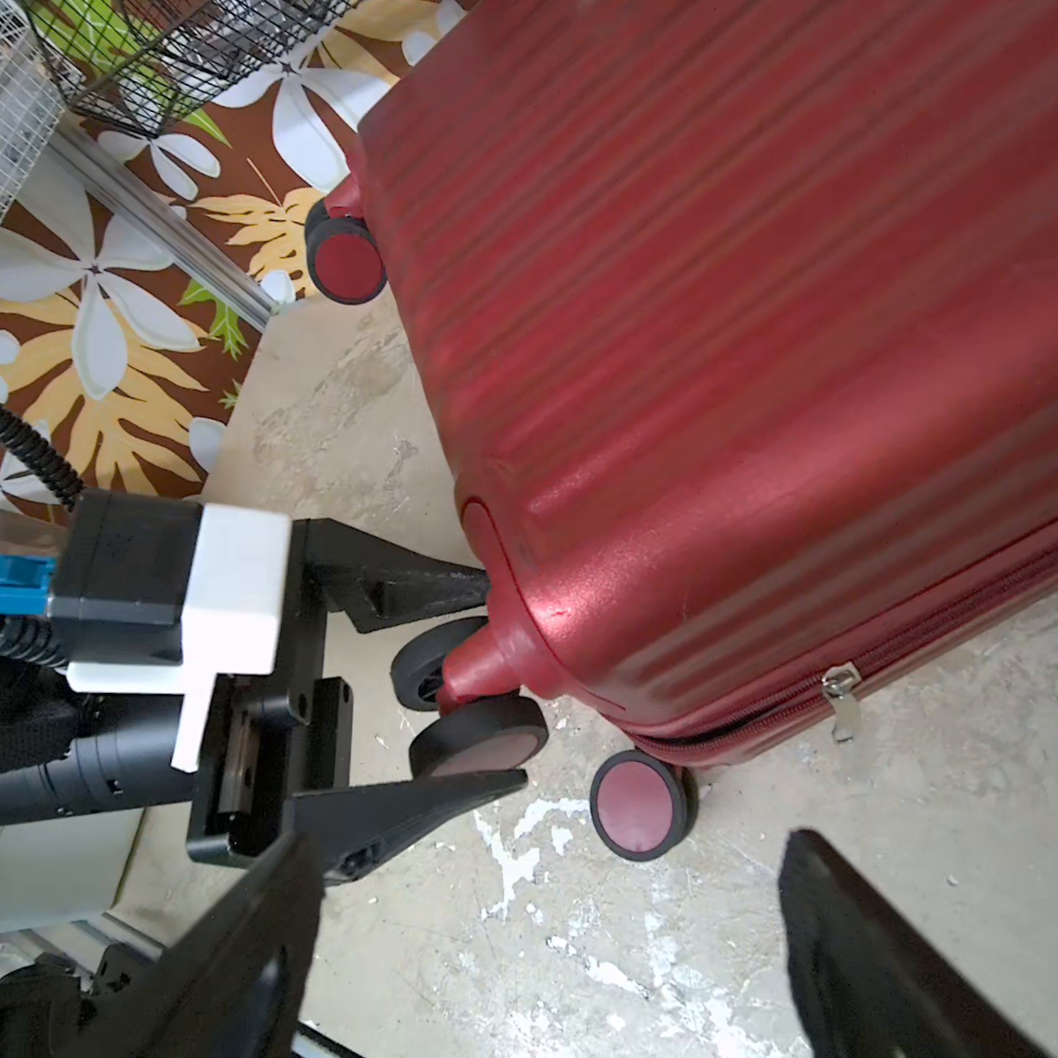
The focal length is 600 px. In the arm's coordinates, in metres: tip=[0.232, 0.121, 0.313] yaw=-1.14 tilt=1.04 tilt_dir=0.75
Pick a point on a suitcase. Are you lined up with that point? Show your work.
Suitcase: pixel (802, 319)
Where the gripper would land if lowered straight down: (803, 872)
Gap right in the picture ≈ 0.056 m
Gap up in the picture ≈ 0.131 m
Picture right, in the arm's axes = (cos(yaw), sin(yaw)) = (cos(-1.14), sin(-1.14)) = (0.418, -0.909)
Picture up, in the arm's axes = (-sin(yaw), cos(yaw)) = (0.909, 0.418)
Move = gap right × picture right + gap up × picture up = 0.056 × (0.418, -0.909) + 0.131 × (0.909, 0.418) = (0.142, 0.004) m
New position = tip + move = (0.232, 0.121) + (0.142, 0.004) = (0.374, 0.125) m
Length of the move = √(0.142² + 0.004²) = 0.142 m
Lined up (within 0.02 m)? 0.142 ≥ 0.02, so no
